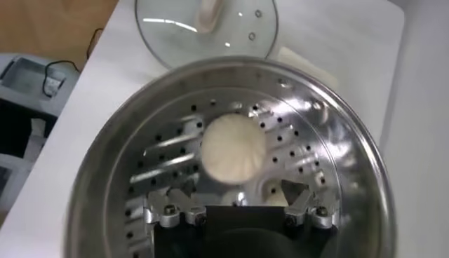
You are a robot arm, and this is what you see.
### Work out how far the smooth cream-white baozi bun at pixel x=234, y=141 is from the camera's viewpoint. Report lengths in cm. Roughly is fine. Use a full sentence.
From the lens, the smooth cream-white baozi bun at pixel x=234, y=141 is about 24 centimeters away.

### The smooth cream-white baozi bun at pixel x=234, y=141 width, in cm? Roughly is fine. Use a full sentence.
The smooth cream-white baozi bun at pixel x=234, y=141 measures 7 centimeters across.

